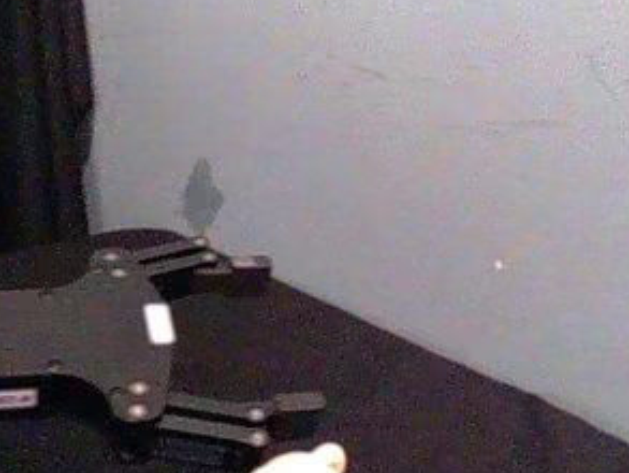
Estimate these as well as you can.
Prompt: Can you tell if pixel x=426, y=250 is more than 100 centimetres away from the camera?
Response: no

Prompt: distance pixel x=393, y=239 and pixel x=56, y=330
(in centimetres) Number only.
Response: 35.1

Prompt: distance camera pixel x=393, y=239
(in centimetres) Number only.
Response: 61.7

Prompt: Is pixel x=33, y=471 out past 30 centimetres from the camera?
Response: yes

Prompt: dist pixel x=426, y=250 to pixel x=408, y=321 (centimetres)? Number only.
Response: 5.9

